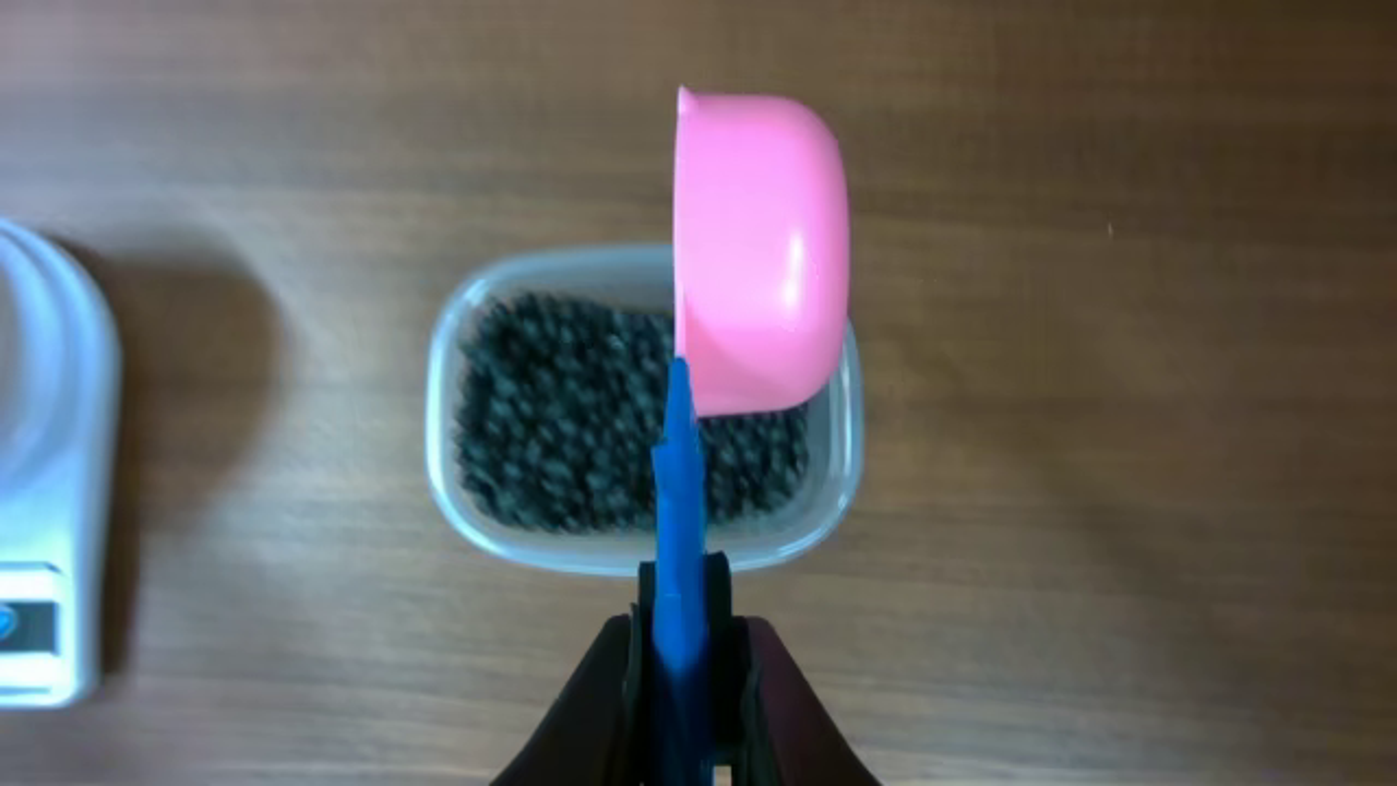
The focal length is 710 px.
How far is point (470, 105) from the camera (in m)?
0.354
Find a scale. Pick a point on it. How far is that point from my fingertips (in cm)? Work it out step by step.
Where the fingertips would meet: at (689, 652), depth ≈ 9.5 cm
Scale: at (60, 352), depth ≈ 30.7 cm
Ahead = object depth − fingertip depth = 30.7 − 9.5 = 21.2 cm
Right of the fingertips ≈ -27.7 cm
Down from the fingertips ≈ -5.2 cm
Total distance = √(ahead² + right² + down²) = √(21.2² + (-27.7)² + (-5.2)²) = 35.3 cm
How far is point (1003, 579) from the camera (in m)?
0.323
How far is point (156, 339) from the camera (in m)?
0.340
